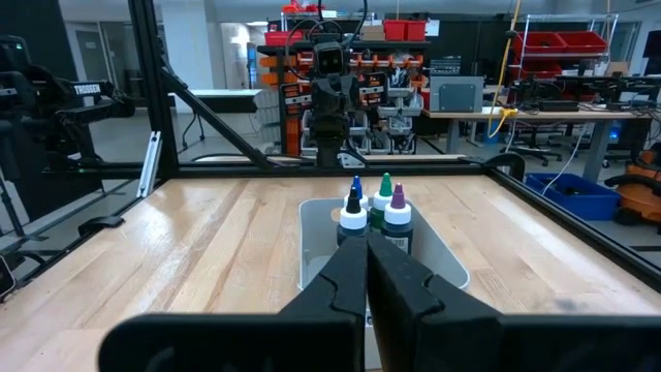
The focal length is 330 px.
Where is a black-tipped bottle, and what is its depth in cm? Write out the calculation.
Pixel: (352, 227)
Opposite edges: (340, 217), (367, 217)
Size in the image = 367 - 340 = 27 px
Actual size ≈ 2.8 cm
Depth = focal length × actual size / size in the image = 330 × 2.8 / 27 = 34.2 cm
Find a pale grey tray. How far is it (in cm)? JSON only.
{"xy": [430, 251], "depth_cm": 34.5}
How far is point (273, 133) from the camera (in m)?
2.788
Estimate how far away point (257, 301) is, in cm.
36.1
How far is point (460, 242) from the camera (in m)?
0.478
